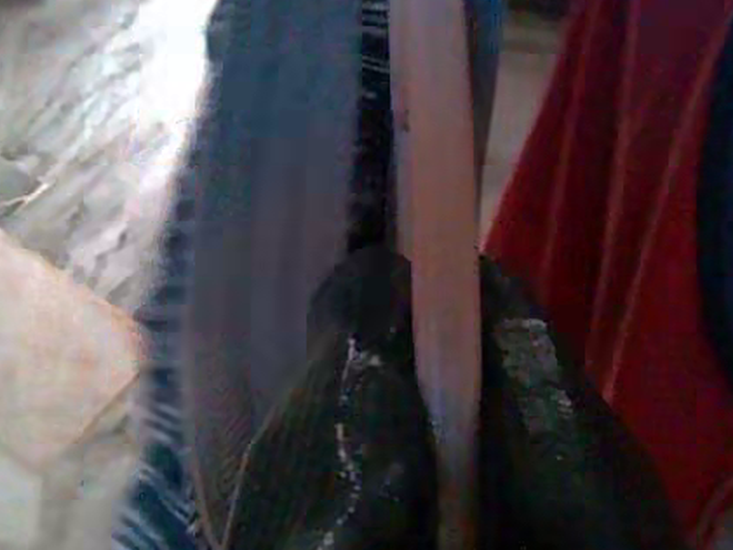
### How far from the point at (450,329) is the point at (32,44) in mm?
1266

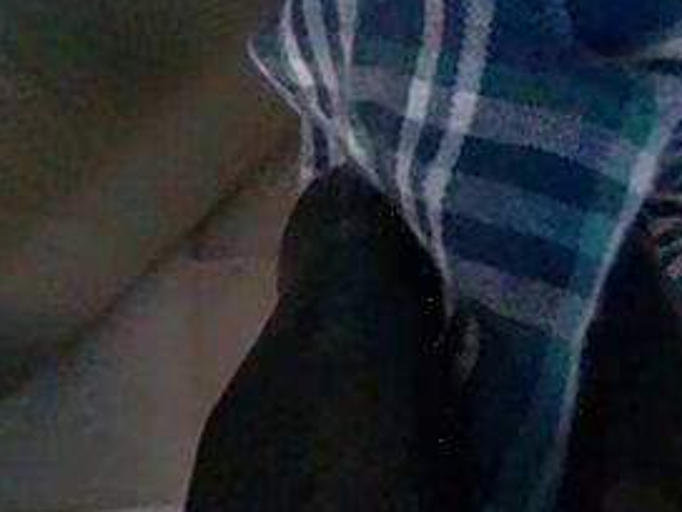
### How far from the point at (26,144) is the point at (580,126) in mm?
661

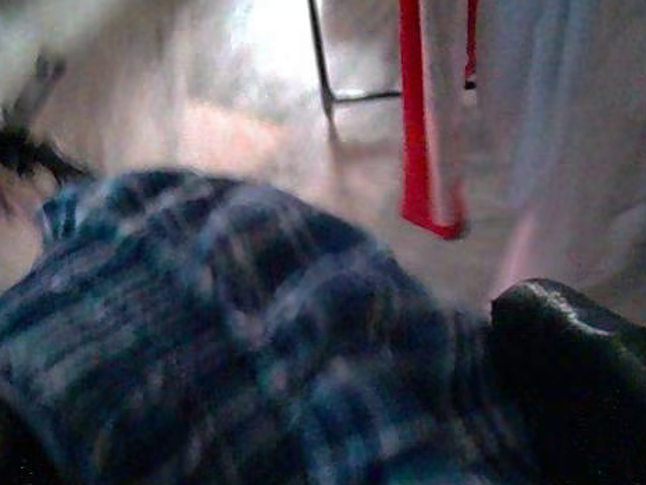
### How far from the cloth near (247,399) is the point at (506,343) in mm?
44

